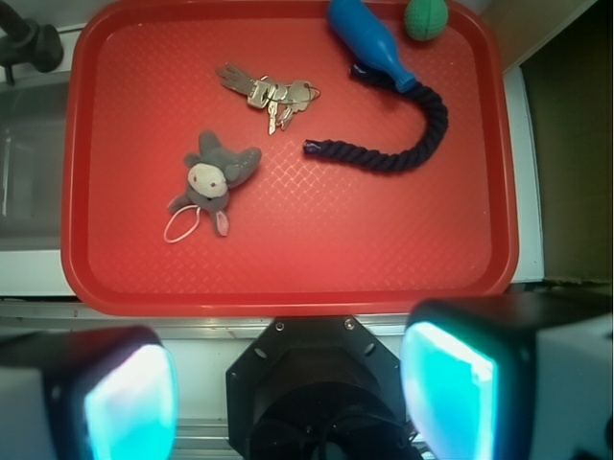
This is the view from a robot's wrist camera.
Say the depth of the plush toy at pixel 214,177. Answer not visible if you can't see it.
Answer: approximately 24.9 cm
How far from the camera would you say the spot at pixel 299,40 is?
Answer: approximately 29.8 cm
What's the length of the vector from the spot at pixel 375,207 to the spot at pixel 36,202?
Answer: approximately 31.7 cm
